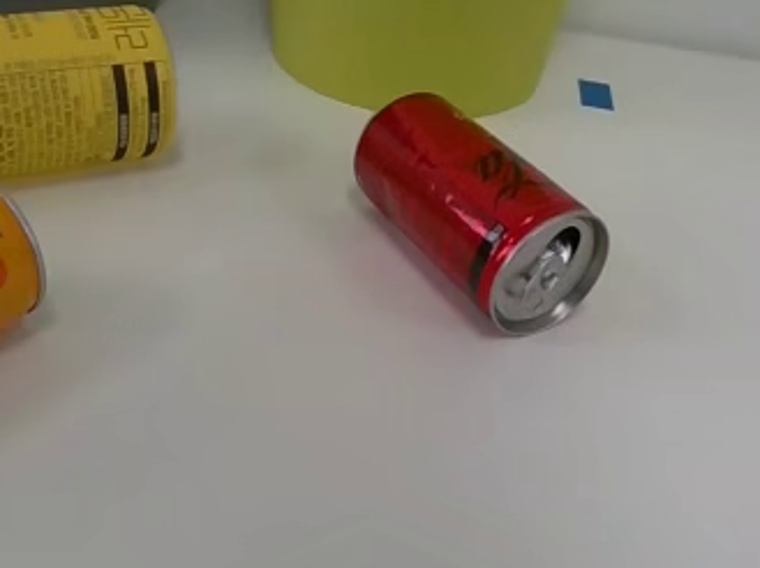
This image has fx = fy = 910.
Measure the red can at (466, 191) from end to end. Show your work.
Actual size ≈ 10.9 cm
Edge pixels: (383, 108), (576, 301)
Apparent size = √((576 - 383)² + (301 - 108)²) = 273 px
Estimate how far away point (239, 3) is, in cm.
57.7
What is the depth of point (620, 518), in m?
0.277
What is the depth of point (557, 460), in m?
0.293
